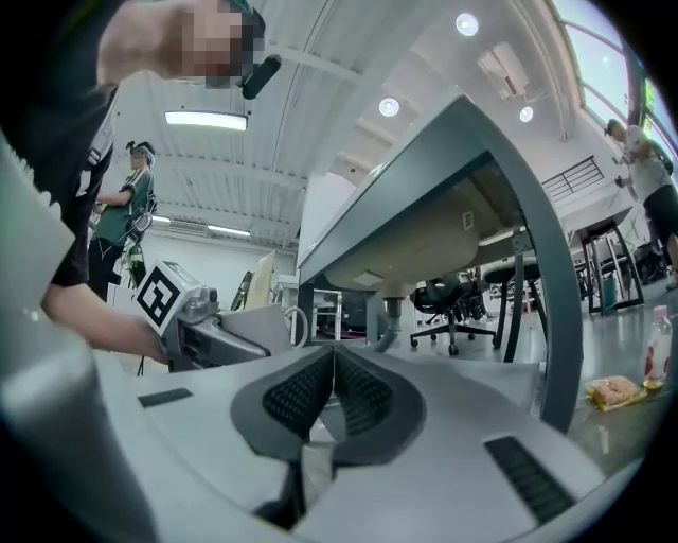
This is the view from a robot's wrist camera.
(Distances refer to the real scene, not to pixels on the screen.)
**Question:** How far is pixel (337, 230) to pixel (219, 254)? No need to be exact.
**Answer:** 5.4 meters

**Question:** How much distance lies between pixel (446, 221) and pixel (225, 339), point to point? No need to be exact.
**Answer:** 0.3 meters

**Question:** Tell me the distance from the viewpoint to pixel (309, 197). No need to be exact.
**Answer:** 2.1 meters

